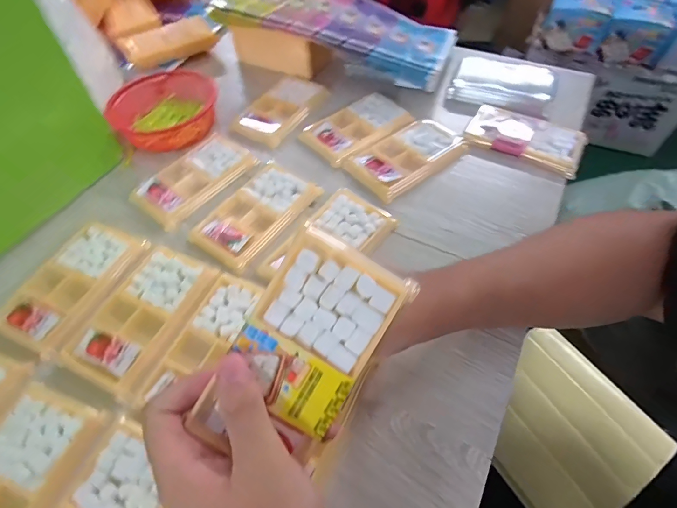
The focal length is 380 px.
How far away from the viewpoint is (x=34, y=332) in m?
0.332

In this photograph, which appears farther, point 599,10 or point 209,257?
point 599,10

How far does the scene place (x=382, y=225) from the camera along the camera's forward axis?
386 millimetres

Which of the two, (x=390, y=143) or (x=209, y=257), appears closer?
(x=209, y=257)

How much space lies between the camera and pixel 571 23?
45.97 inches

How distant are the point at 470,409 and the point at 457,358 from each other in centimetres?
4.0

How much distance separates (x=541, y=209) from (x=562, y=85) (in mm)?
202

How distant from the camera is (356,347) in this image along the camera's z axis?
0.204 meters

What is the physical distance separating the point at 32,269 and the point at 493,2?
275.8cm

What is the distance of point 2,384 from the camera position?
12.30 inches

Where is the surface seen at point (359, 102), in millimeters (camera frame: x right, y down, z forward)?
(29, -204, 506)

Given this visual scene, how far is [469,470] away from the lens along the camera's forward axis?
0.271 metres

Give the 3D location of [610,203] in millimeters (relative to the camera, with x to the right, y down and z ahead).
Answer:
(525, -97, 725)

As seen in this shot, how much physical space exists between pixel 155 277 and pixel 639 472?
0.511 m

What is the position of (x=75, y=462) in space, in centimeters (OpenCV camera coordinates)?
(-19.2, 15.2, 27.4)

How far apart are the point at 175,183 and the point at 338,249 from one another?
11.91 inches

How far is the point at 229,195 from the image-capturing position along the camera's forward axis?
0.421m

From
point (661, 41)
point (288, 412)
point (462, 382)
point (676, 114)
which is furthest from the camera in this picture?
point (676, 114)

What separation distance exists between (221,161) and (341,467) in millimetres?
352

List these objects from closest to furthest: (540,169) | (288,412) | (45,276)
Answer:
1. (288,412)
2. (45,276)
3. (540,169)

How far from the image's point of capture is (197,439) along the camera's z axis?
0.660ft

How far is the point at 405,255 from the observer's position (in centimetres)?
37.4
